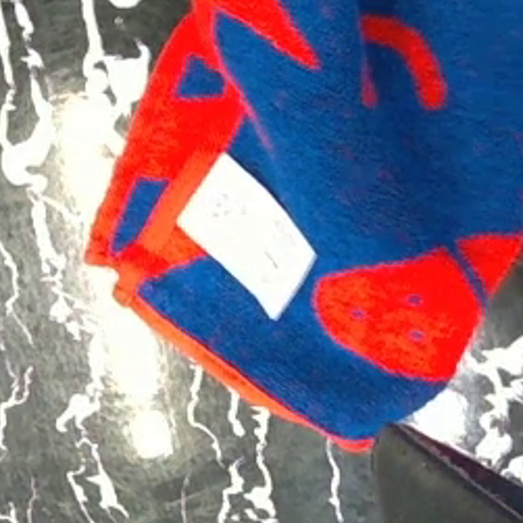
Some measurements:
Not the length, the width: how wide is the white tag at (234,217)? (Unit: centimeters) roughly 2.8 centimeters
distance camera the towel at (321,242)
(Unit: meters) That's 0.255 meters.
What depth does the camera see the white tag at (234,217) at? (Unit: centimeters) Around 27.1 centimeters.
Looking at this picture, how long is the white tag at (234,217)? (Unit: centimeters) It measures roughly 4.8 centimeters.
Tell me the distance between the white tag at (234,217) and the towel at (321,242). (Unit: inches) It comes to 1.3 inches.
